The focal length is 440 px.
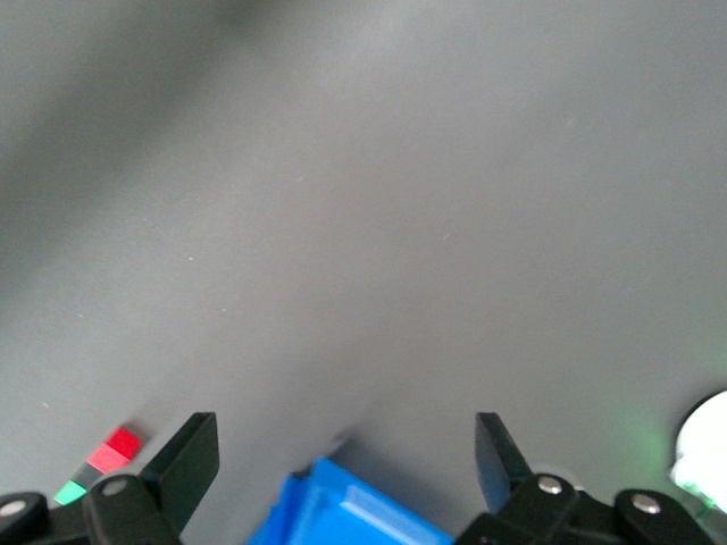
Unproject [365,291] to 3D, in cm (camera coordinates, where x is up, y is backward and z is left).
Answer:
(-2.0, -52.1, 0.1)

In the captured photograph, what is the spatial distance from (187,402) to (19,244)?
0.843ft

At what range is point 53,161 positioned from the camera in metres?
0.459

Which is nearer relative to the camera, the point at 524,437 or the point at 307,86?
the point at 307,86

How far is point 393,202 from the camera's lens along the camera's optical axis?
49.9 centimetres

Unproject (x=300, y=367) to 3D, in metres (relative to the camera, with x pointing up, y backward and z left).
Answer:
(-0.114, -0.538, 0.081)

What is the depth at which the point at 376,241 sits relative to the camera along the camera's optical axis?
509 millimetres

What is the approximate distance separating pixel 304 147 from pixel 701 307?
53.1 centimetres

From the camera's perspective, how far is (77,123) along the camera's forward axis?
451mm

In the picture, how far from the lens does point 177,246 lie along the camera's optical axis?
49.1 cm

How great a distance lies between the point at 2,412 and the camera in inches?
20.76

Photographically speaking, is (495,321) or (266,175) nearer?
(266,175)

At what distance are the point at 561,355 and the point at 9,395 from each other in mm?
680

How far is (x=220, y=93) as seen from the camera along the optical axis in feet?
1.497

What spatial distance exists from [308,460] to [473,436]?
0.718ft

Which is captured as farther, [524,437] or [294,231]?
[524,437]

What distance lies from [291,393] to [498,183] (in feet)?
1.159

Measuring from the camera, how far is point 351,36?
0.452 m

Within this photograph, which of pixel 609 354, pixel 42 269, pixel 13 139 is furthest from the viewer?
pixel 609 354

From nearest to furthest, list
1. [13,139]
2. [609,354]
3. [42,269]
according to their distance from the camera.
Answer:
[13,139], [42,269], [609,354]

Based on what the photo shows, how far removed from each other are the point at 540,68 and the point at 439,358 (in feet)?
1.149

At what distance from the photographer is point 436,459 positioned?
584 mm

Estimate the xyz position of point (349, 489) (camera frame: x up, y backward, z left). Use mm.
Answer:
(-239, -485, 19)
